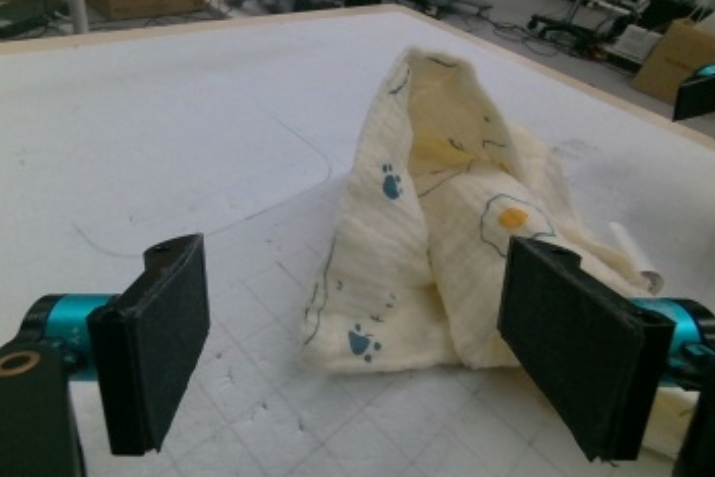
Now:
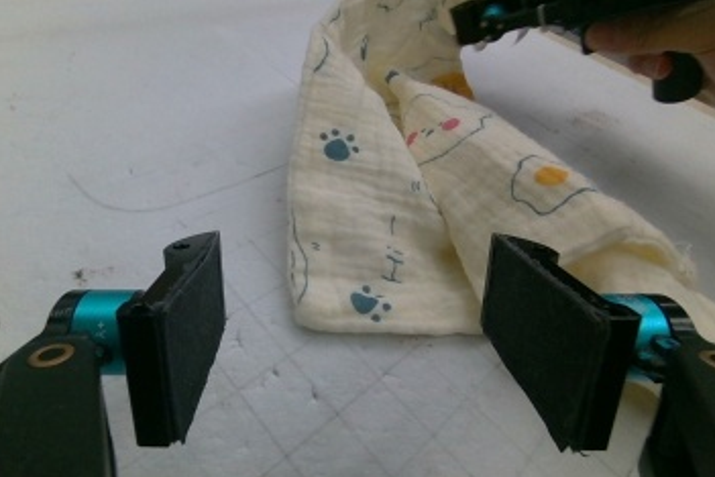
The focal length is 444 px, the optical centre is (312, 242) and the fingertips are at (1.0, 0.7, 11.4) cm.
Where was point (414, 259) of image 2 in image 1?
[403, 301]
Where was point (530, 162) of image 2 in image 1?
[496, 202]
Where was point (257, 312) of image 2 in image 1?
[248, 350]
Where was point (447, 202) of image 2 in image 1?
[432, 242]
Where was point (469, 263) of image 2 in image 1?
[448, 301]
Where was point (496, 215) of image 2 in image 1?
[469, 255]
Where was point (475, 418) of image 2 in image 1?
[452, 445]
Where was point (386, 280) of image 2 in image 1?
[373, 320]
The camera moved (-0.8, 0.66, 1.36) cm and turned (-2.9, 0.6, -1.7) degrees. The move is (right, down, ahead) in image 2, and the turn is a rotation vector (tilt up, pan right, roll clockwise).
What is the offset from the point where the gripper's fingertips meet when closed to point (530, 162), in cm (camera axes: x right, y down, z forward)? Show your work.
Same point in image 1: (496, 202)
Lens distortion: small
With the camera's turn undone = (496, 202) rotated by (2.9, -0.6, 1.7) degrees = (493, 185)
Disparity in x = 493 - 530 = -37 px
Pixels from centre = 493 - 312 = 181 px
Depth = (focal length * move right - pixels from centre * move ahead) / disparity = (444 * (-0.8) - 181 * 1.36) / (-37) = (-355.2 - 246.16) / (-37) = -601.36 / (-37) = 16.3 cm
Right of the camera = (x - centre x) * depth / focal length = (530 - 312) * 16.3 / 444 = 8.0 cm
Down from the camera = (y - centre y) * depth / focal length = (162 - 242) * 16.3 / 444 = -2.9 cm
Offset = (right, down, depth) - fingertips = (8.0, -2.9, 16.3) - (1.0, 0.7, 11.4) = (7.0, -3.6, 4.9) cm
Between the fingers? no
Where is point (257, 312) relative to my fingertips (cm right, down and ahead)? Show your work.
Same point in image 1: (248, 350)
Lens distortion: small
With the camera's turn undone = (248, 350) rotated by (2.9, -0.6, 1.7) degrees = (241, 325)
Disparity in x = 241 - 257 = -16 px
Pixels from centre = 241 - 312 = -71 px
Depth = (focal length * move right - pixels from centre * move ahead) / disparity = (444 * (-0.8) - (-71) * 1.36) / (-16) = (-355.2 - (-96.56)) / (-16) = -258.64 / (-16) = 16.2 cm
Right of the camera = (x - centre x) * depth / focal length = (257 - 312) * 16.2 / 444 = -2.0 cm
Down from the camera = (y - centre y) * depth / focal length = (312 - 242) * 16.2 / 444 = 2.6 cm
Offset = (right, down, depth) - fingertips = (-2.0, 2.6, 16.2) - (1.0, 0.7, 11.4) = (-3.0, 1.9, 4.8) cm
Between the fingers? no
